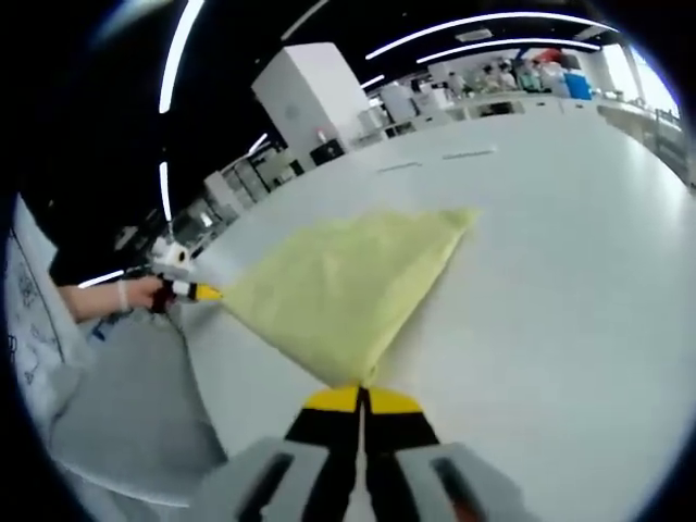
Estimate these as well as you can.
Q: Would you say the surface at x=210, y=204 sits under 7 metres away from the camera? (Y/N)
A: Y
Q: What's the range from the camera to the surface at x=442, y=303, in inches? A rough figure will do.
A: 6 inches
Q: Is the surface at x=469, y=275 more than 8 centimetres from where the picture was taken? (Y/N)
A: Y
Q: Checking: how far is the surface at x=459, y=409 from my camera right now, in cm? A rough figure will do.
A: 10 centimetres
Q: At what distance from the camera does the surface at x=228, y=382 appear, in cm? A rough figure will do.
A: 20 centimetres
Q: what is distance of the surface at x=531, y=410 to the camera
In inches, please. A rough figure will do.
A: 3 inches
